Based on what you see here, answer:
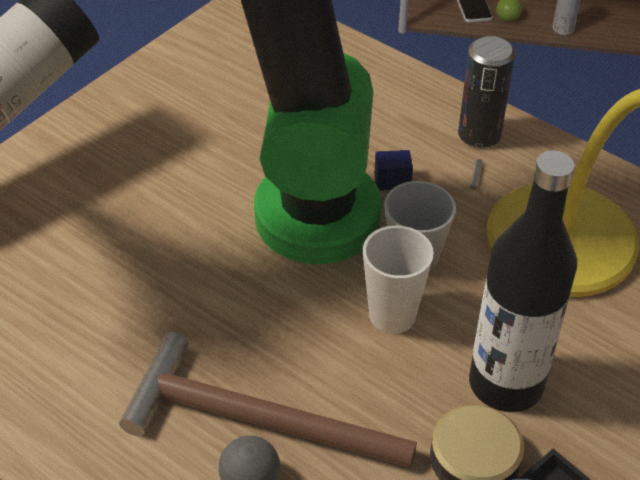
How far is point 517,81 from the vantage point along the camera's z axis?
8.471 ft

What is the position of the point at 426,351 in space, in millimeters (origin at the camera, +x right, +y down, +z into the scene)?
(109, 115, 1140)

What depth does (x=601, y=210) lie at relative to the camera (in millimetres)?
1253

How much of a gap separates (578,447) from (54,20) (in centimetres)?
69.4

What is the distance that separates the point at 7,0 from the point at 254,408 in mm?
2017

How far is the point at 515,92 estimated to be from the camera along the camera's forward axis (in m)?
2.56

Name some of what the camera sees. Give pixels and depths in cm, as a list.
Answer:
- block (392, 168): 127.2 cm
- bottle (526, 295): 96.0 cm

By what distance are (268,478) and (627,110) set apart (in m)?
0.47

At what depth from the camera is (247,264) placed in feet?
4.00

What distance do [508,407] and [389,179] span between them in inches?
12.81

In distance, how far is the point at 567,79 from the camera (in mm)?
2588

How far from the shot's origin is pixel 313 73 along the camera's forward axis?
1062 mm

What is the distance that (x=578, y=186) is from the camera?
3.812 ft

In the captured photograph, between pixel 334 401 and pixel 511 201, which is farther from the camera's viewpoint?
pixel 511 201

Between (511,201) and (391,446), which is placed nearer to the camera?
(391,446)

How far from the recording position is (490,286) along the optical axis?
0.99 meters

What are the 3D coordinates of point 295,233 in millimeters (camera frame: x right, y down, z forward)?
(-27, -7, 1202)

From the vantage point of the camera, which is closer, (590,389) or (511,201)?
(590,389)
